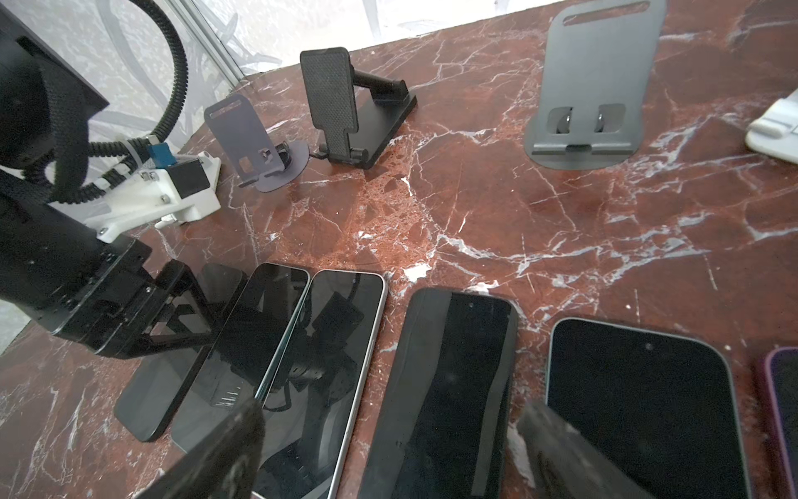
Compute the x-y correction (end-effector frame, no approach) needed to point the gripper at the grey stand seen at column 592, row 86. In millimetres, please.
right: 135 mm / up: 95 mm

Given the gripper's current pointing direction, how far ahead of the fingertips is the grey stand seen at column 592, row 86, in millimetres?
roughly 144 mm

